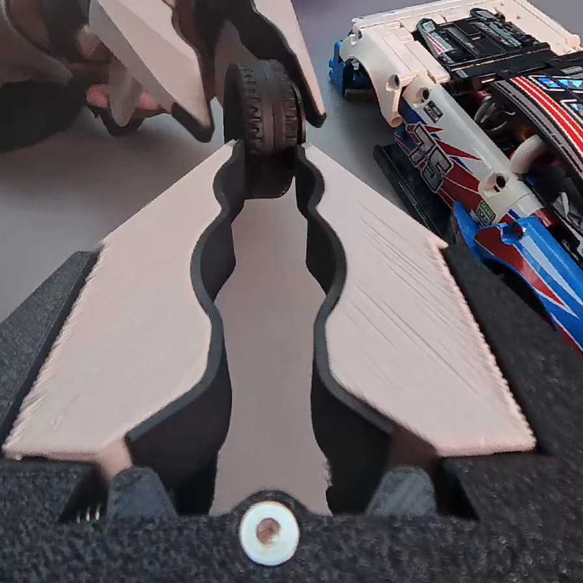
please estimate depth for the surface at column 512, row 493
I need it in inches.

Approx. 2.6 in.

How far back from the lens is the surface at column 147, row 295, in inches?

Approx. 3.4 in.

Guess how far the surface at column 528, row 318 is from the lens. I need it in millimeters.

Approx. 84 mm.

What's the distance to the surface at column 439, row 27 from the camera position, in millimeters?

Approx. 266 mm.

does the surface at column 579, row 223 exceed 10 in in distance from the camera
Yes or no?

No.

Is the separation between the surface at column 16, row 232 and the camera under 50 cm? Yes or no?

Yes.

